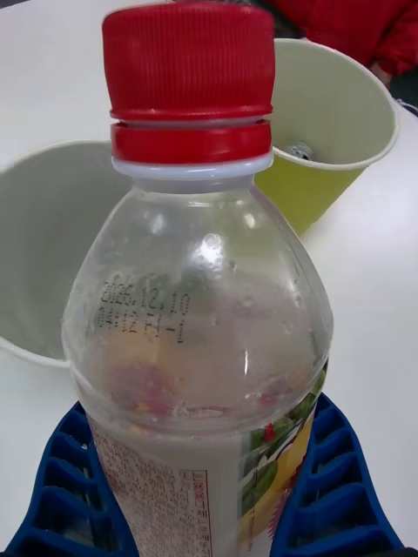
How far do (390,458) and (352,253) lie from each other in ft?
0.988

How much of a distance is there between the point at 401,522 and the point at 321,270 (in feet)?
1.115

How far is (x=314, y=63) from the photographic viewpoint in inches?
18.06

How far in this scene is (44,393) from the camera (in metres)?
0.405

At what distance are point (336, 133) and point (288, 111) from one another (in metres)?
0.076

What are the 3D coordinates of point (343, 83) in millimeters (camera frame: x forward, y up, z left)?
(458, 265, -183)

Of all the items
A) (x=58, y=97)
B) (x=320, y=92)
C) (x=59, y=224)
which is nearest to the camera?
(x=59, y=224)

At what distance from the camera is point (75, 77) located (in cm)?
65.7

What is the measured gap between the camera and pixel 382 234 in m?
0.589

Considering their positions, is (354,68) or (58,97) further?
(58,97)

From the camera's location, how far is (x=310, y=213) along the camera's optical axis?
44.8 centimetres

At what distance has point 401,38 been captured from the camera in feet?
2.616

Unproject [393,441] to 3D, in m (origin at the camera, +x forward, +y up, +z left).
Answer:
(0.447, -0.213, -0.245)

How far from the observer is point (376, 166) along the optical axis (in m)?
0.657

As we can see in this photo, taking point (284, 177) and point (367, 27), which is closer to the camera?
point (284, 177)

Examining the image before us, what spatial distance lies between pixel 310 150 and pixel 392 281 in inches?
9.72

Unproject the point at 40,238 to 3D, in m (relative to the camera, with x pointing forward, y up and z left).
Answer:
(0.350, 0.043, 0.172)

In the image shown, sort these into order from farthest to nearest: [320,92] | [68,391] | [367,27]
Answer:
[367,27], [320,92], [68,391]

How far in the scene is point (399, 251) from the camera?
579 millimetres

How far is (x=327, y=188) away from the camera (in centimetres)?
40.2

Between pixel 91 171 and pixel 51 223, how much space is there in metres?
0.070

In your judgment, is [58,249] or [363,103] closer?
[58,249]

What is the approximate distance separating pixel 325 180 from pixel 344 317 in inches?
8.76
